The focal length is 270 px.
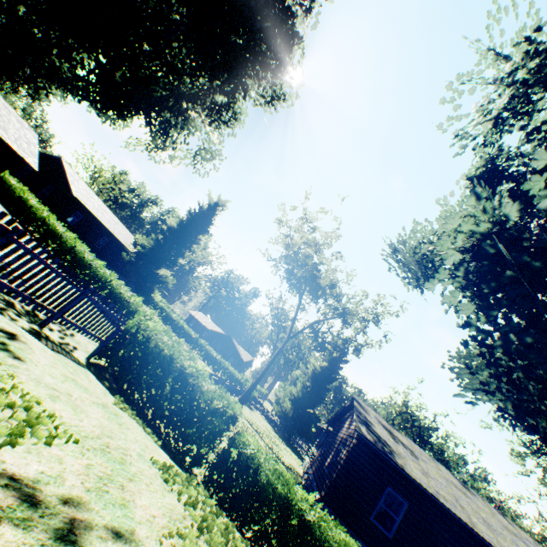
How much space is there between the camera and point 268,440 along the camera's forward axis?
78.2 ft

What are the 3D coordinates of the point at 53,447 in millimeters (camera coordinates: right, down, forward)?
(-2108, 1666, 2619)

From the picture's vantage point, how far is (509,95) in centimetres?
998

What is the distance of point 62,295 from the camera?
23.2 ft

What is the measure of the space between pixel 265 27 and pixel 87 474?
1862 centimetres

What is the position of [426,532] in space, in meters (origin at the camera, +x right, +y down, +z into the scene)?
(6.74, 11.36, 12.02)

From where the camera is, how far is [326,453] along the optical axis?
18.5 m

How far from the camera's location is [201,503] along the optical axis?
430 centimetres

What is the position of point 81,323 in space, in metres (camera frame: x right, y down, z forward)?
(-5.66, 1.47, 8.06)

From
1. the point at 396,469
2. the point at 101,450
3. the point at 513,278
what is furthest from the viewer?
the point at 396,469

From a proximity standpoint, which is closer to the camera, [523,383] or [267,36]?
[523,383]

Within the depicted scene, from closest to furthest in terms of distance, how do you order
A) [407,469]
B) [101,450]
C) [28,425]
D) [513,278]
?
[28,425] < [101,450] < [513,278] < [407,469]

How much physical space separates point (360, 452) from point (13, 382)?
1473 centimetres

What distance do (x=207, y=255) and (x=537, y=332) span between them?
69.5 metres

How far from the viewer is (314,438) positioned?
2510 inches

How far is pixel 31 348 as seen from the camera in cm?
463

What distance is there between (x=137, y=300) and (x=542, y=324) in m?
20.0

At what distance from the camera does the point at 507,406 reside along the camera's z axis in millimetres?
9023

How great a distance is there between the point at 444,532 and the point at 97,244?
44.7 meters

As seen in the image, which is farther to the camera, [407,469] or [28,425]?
[407,469]

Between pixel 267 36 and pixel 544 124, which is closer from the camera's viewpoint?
pixel 544 124

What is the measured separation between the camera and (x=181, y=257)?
139ft

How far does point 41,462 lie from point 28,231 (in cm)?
2500
